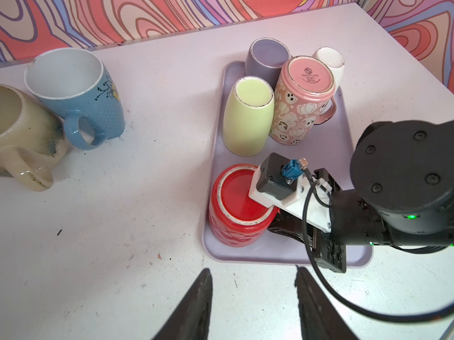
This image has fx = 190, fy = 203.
Input: For a vector drawn from the blue floral mug at (67, 77) to the pink patterned mug at (305, 85) in image coordinates, does its horizontal component point left or right?
Output: right
Input: When the pink patterned mug at (305, 85) is spotted before the cream mug at (28, 135) during a straight side-to-side glance across the photo, toward which side, left or right, is the glance moving?
Output: left
Input: Which side of the blue floral mug at (67, 77), left or right as the camera sees it, would you poke so that it slides closer to the pale green mug at (250, 103)?
Output: left
